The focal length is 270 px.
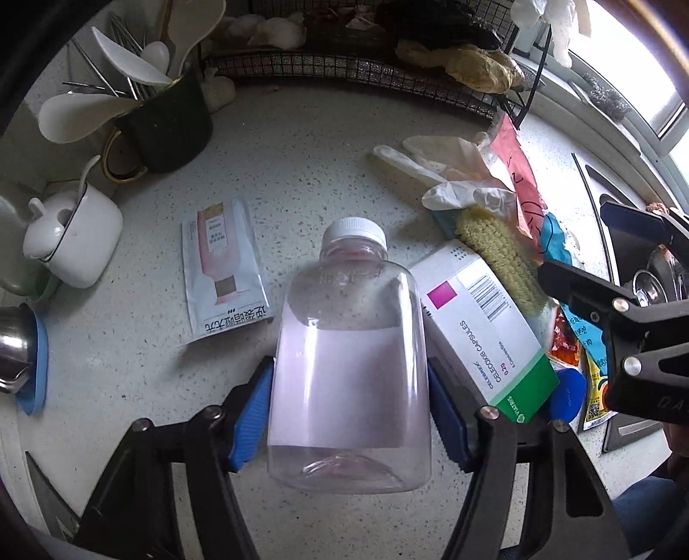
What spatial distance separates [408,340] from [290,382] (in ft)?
0.159

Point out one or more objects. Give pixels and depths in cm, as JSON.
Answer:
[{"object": "bottle", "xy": [350, 366], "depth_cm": 9.5}, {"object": "desk", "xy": [302, 172], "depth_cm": 19.8}, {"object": "capsule box", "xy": [487, 336], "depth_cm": 13.9}]

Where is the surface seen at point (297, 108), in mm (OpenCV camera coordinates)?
(-54, -190, 227)

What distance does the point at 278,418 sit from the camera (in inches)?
3.43

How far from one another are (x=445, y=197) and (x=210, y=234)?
170 mm

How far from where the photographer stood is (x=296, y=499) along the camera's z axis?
0.125 meters

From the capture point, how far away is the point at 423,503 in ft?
0.417

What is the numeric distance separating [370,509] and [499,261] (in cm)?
18.4

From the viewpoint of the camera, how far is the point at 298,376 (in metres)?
0.095

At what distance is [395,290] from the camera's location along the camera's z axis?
4.30 inches

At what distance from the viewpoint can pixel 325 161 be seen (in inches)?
7.97

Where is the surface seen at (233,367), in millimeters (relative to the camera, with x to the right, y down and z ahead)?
(-73, 49, 150)

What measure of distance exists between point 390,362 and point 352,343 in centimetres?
1.6

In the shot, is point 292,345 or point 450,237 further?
point 450,237

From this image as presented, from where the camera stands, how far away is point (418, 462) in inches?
3.07

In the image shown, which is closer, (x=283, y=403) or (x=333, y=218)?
(x=283, y=403)

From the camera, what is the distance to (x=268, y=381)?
3.84 inches

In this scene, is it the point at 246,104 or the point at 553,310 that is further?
the point at 246,104
